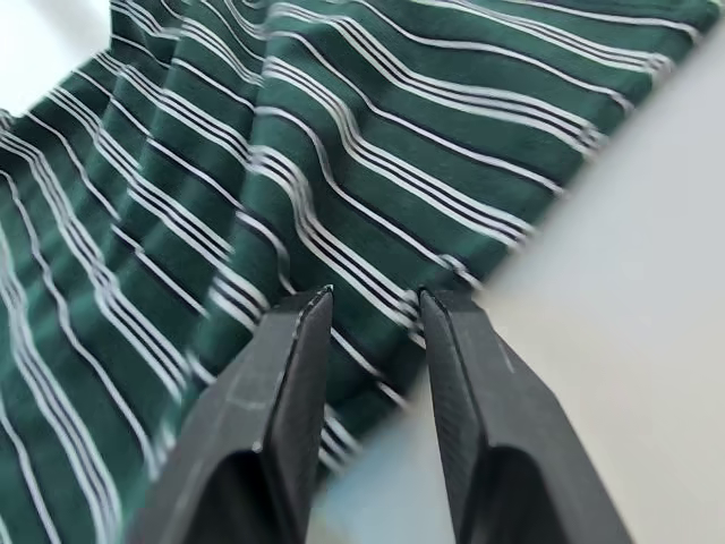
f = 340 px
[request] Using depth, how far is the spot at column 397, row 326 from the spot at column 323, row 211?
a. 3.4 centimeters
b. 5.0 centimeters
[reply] b. 5.0 centimeters
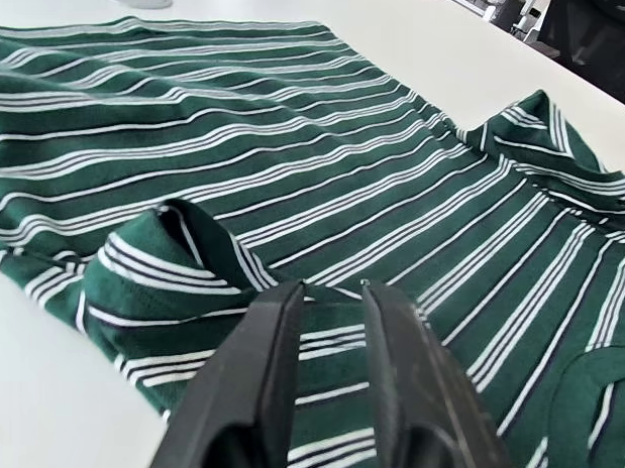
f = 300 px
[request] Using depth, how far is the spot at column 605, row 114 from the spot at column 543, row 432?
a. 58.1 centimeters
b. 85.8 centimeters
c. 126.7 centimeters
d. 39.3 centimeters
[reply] a. 58.1 centimeters
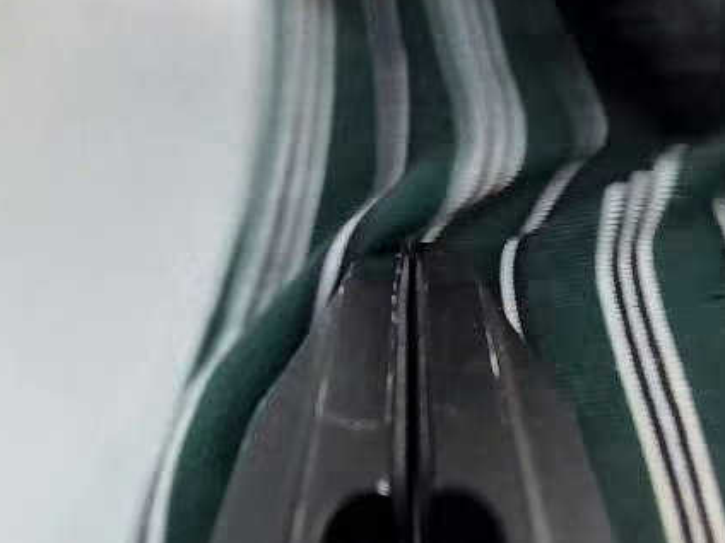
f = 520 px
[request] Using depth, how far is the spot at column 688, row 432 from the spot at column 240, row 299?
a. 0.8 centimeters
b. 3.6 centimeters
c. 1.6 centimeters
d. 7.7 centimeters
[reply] d. 7.7 centimeters
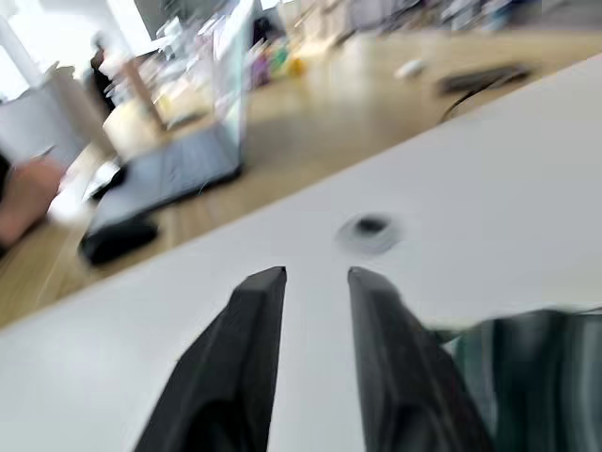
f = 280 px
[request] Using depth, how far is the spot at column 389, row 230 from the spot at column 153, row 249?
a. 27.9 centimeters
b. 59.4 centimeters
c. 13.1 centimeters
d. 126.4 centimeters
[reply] a. 27.9 centimeters
